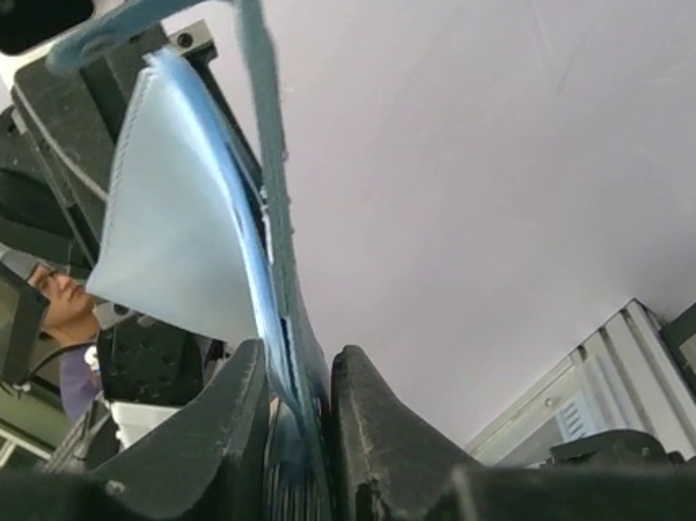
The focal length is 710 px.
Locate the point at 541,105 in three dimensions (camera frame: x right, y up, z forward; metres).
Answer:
(0.171, 0.138, 0.637)

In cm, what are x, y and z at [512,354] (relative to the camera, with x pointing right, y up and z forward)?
(17.8, -10.2, 77.6)

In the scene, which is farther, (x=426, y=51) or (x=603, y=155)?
(x=603, y=155)

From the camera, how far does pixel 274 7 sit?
59.9cm

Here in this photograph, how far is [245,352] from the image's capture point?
13.4 centimetres

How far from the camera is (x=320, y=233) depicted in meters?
0.71

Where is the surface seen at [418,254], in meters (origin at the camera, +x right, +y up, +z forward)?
(0.070, 0.005, 0.718)

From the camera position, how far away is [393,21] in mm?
604

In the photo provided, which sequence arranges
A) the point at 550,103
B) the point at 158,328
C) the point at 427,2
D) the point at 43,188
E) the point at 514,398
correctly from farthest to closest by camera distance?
the point at 514,398 > the point at 550,103 > the point at 427,2 > the point at 158,328 > the point at 43,188

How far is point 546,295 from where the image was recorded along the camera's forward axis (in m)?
0.74

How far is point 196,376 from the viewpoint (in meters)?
0.37

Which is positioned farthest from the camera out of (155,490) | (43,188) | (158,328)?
(158,328)

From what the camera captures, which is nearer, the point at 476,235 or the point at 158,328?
the point at 158,328

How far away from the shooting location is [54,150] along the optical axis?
226 millimetres

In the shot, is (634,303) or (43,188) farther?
(634,303)

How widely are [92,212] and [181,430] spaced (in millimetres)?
158

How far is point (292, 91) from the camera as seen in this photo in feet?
2.08

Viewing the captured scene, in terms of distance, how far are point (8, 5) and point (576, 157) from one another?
1.736 ft

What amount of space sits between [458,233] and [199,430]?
2.052 ft

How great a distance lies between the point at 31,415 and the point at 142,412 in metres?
4.17

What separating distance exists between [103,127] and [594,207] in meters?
0.56

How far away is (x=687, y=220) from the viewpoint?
0.69 meters

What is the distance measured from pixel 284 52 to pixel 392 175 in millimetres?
151
